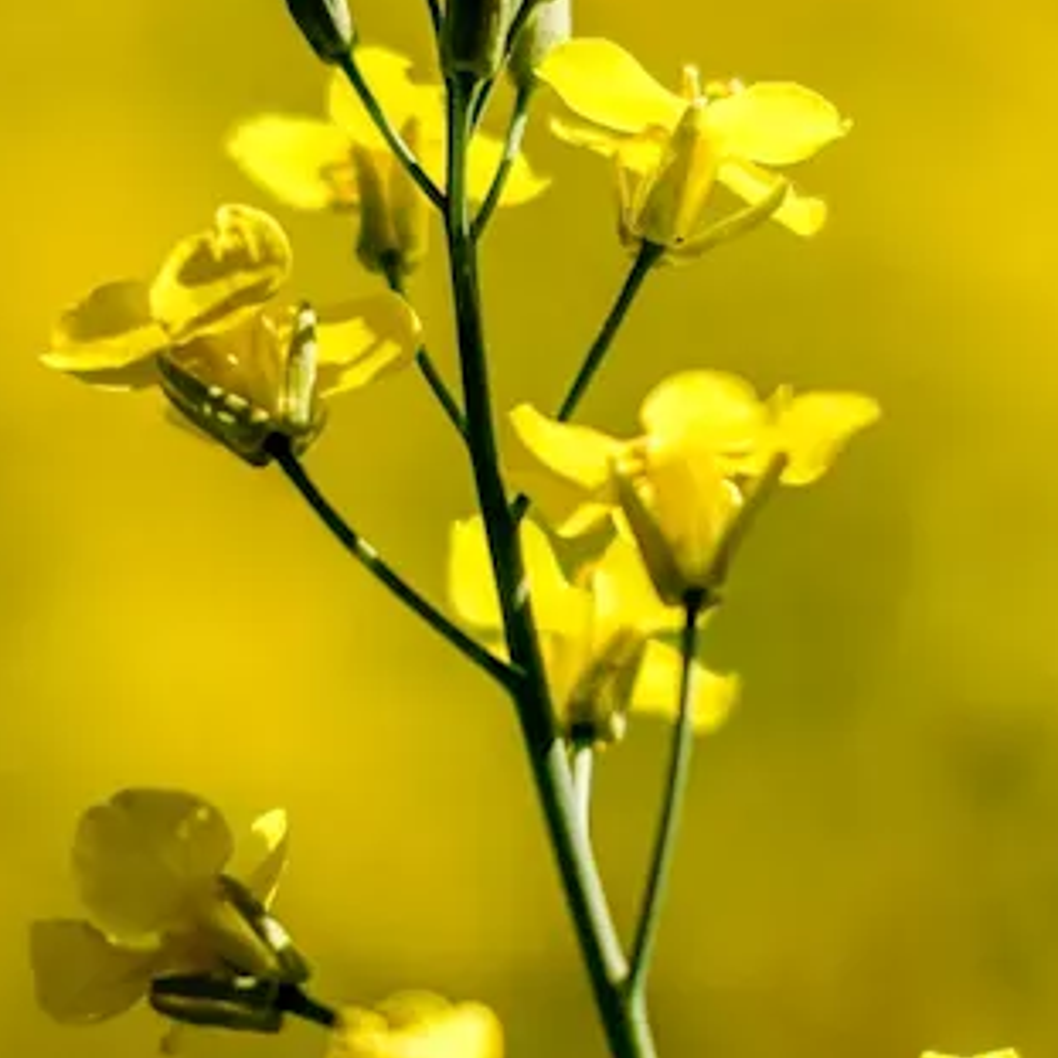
the flower petal at pixel 147,858 depth: 19 centimeters
the yellow flower at pixel 233,338 camera distance: 20 centimeters
depth at the flower bud at pixel 481,1: 20 centimeters
dist the flower petal at pixel 147,858 to the dark green stem segment at pixel 665,814: 2 centimeters
camera range to the dark green stem segment at pixel 665,814: 19 centimeters
measured depth of the spot at pixel 362,324: 20 centimeters
